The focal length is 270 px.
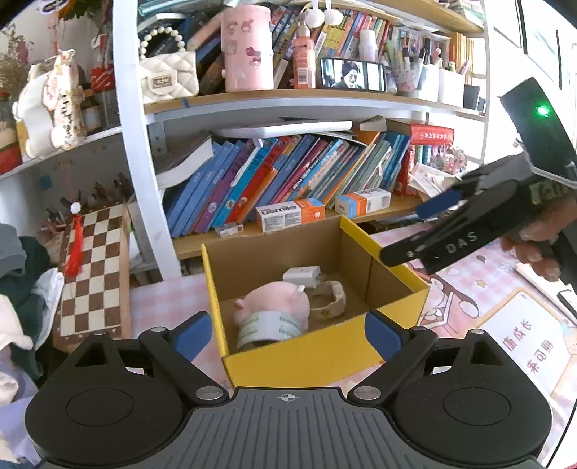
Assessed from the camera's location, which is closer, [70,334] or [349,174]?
[70,334]

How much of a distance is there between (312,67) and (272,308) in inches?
17.29

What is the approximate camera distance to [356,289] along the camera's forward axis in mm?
447

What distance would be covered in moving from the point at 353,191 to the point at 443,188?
244mm

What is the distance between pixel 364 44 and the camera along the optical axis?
1.484ft

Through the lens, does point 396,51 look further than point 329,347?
Yes

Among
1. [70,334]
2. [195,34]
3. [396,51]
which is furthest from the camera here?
[396,51]

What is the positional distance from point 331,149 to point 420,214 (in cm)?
38.8

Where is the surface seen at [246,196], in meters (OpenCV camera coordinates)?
(-0.092, -0.113, 0.571)

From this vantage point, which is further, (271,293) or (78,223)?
(78,223)

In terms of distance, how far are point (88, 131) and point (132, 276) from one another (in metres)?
0.33

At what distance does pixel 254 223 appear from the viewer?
593mm

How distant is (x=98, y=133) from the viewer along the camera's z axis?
377 millimetres

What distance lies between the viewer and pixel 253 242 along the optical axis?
1.352 ft

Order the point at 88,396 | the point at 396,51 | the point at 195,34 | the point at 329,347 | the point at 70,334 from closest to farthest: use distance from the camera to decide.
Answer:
the point at 88,396, the point at 329,347, the point at 70,334, the point at 195,34, the point at 396,51

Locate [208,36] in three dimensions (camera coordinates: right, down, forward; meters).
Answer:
(-0.148, -0.388, 0.363)

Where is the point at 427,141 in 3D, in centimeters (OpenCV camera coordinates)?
(42.0, -32.5, 69.7)

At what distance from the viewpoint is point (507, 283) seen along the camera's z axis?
0.43 m

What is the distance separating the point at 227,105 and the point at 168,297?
1.310 feet

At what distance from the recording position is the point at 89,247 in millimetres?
390

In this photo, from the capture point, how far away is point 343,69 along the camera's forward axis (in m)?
0.45

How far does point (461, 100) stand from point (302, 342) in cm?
74.1

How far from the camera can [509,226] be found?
121mm
